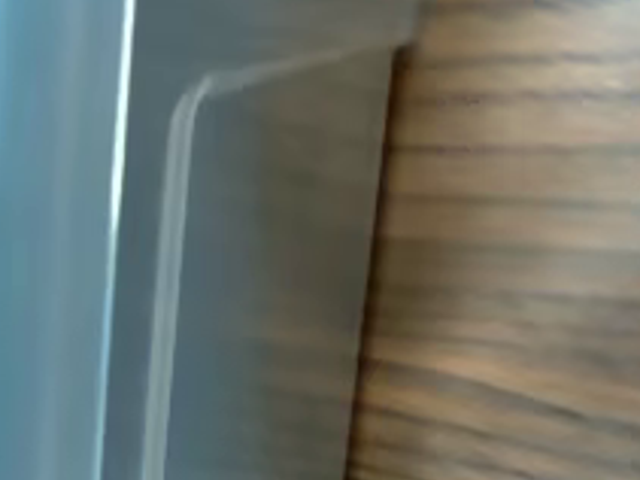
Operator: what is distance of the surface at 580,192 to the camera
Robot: Somewhere near 17.6 cm.
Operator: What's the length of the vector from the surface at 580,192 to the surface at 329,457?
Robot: My estimate is 7.0 cm.
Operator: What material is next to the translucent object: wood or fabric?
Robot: Wood
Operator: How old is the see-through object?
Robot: Can't tell from the photo
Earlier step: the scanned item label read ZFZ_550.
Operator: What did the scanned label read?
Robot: ZFZ_550
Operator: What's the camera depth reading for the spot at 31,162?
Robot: The depth is 16.5 cm.
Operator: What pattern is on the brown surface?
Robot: Dark, wavy grain lines
